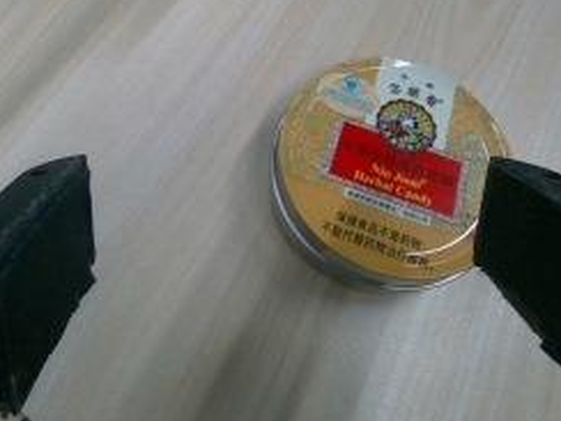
estimated 3D distance, the red label at (415, 178) to the round tin at (389, 136)	0.014 m
the red label tip-to-tip length	0.036 m
